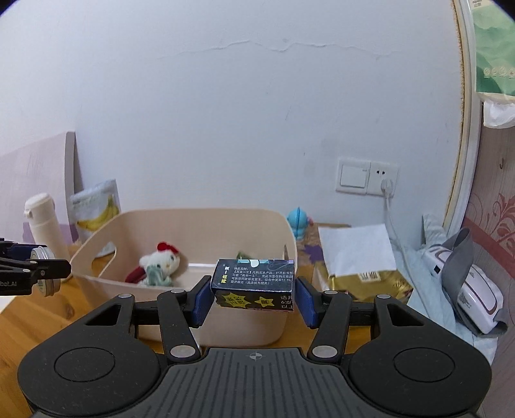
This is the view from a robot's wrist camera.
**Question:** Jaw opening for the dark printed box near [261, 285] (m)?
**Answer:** 0.027 meters

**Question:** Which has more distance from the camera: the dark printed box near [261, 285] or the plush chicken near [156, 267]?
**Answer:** the plush chicken

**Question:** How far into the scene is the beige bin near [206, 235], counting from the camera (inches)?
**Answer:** 16.3 inches

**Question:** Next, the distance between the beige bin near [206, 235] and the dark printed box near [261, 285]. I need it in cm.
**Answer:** 30.8 centimeters

